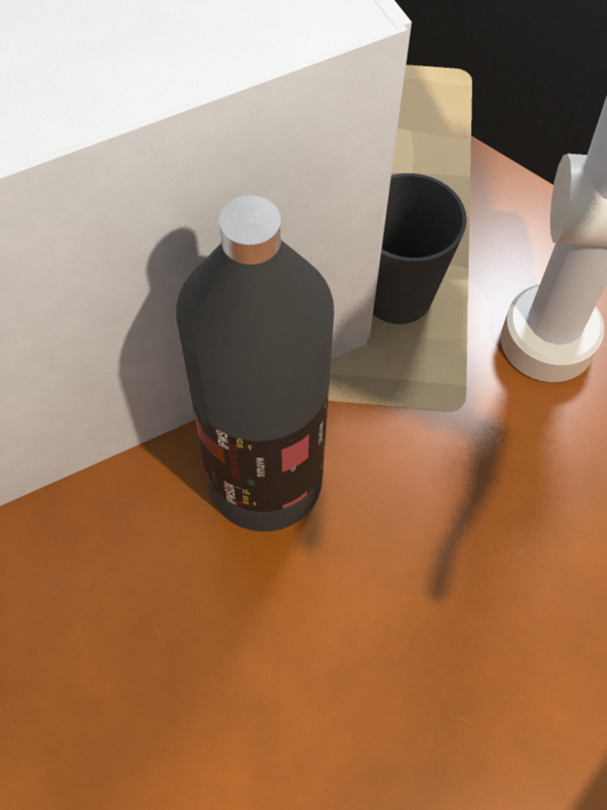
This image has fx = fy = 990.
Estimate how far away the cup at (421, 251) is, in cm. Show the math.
Real size ≈ 12.0 cm
Endpoints: (412, 321), (431, 177)
Apparent size = √((431 − 412)² + (321 − 177)²) = 145 px
Distance from the camera = focal length × real size ÷ apparent size = 990 × 12.0 ÷ 145 = 81.9 cm
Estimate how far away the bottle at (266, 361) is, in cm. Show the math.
Real size ≈ 8.4 cm
Endpoints: (187, 376), (331, 349)
Apparent size = √((331 − 187)² + (376 − 349)²) = 147 px
Distance from the camera = focal length × real size ÷ apparent size = 990 × 8.4 ÷ 147 = 56.6 cm
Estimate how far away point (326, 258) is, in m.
0.675
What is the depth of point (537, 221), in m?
0.872
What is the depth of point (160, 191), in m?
0.539
